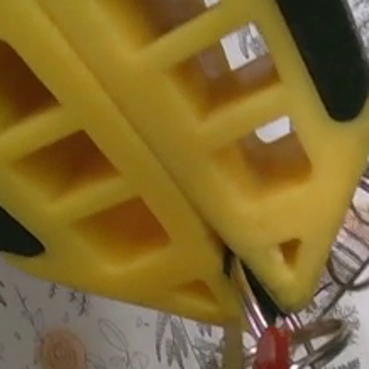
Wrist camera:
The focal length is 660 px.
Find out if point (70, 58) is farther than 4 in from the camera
nope
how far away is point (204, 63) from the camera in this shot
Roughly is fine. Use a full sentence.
The range from the camera to point (204, 63) is 8 cm.
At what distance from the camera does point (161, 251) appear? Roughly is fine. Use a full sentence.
From the viewpoint of this photo, point (161, 251) is 8 cm away.
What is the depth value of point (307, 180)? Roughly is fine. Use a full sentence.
Point (307, 180) is at a depth of 8 cm.
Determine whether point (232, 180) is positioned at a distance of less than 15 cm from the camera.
yep
